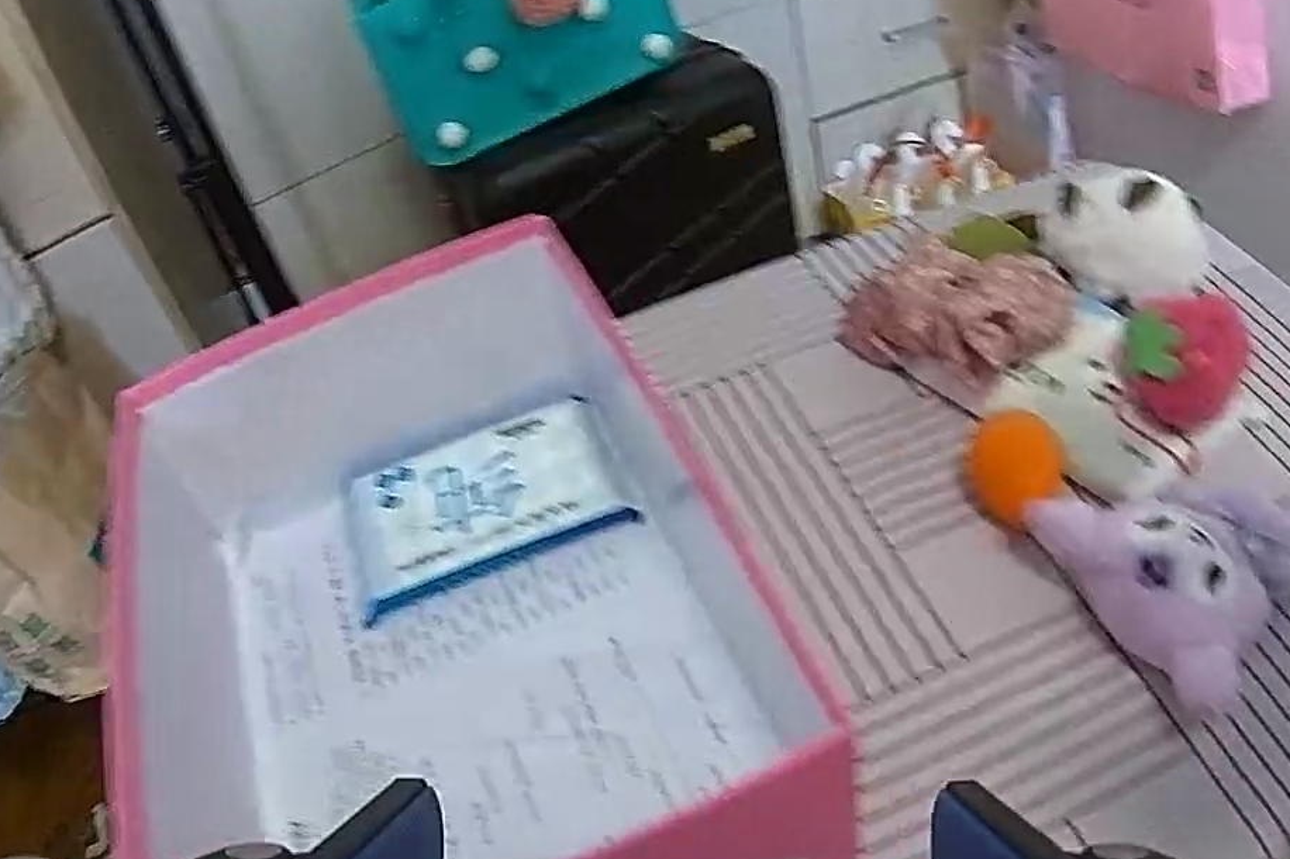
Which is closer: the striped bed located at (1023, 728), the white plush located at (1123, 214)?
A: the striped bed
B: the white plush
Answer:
A
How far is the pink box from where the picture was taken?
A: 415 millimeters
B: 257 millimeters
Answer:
B
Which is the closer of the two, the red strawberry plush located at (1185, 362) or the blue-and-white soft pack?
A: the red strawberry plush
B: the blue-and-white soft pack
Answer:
A
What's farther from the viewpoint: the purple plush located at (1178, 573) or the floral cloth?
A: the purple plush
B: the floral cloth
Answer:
B
